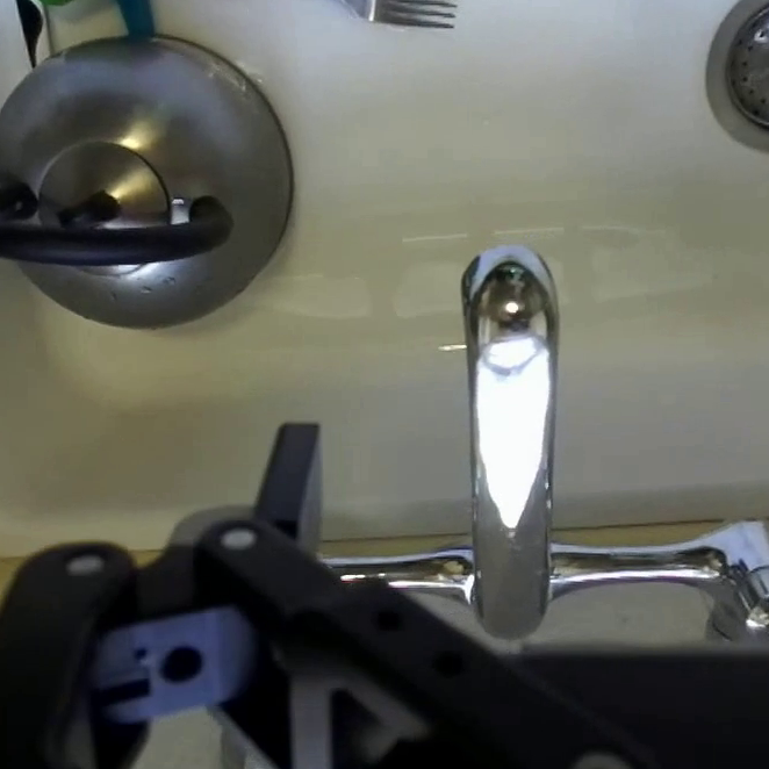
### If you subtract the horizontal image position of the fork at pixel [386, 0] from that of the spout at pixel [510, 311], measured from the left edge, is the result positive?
yes

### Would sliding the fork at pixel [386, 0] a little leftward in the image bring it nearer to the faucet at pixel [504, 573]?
no

